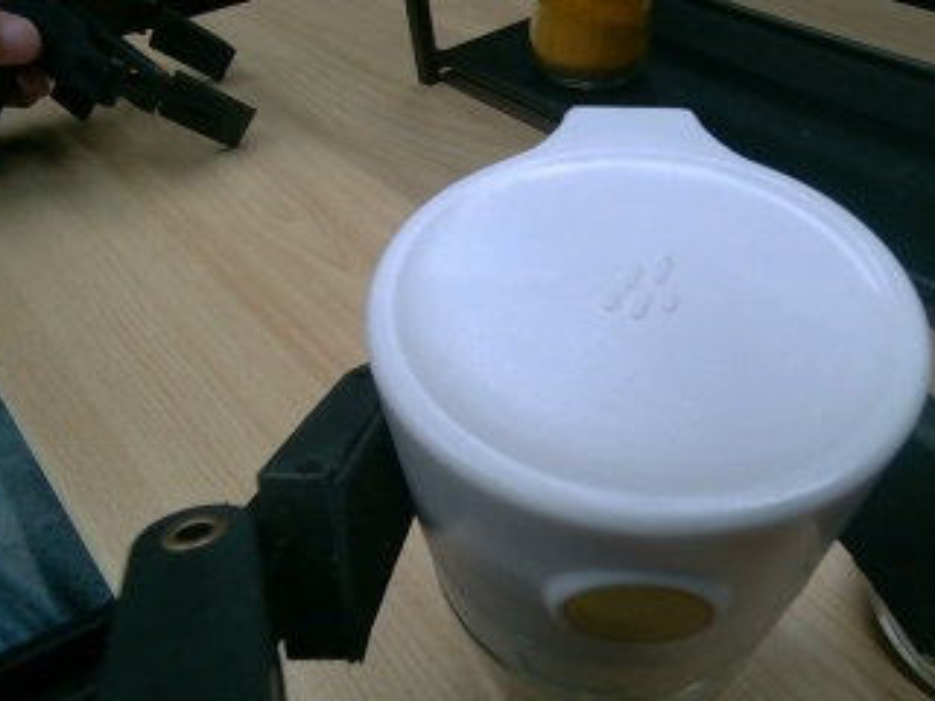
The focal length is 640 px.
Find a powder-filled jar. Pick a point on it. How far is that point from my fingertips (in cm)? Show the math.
Where the fingertips would meet: at (601, 387), depth ≈ 11.2 cm
Powder-filled jar: at (588, 33), depth ≈ 32.2 cm
Forward = object depth − fingertip depth = 32.2 − 11.2 = 21.0 cm
Right of the fingertips ≈ 1.0 cm
Down from the fingertips ≈ -16.8 cm
Distance = √(forward² + right² + down²) = √(21.0² + 1.0² + (-16.8)²) = 26.9 cm
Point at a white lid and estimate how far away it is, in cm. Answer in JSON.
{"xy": [650, 340], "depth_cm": 6.8}
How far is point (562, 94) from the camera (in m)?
0.34
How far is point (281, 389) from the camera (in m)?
0.22
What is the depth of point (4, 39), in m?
0.26
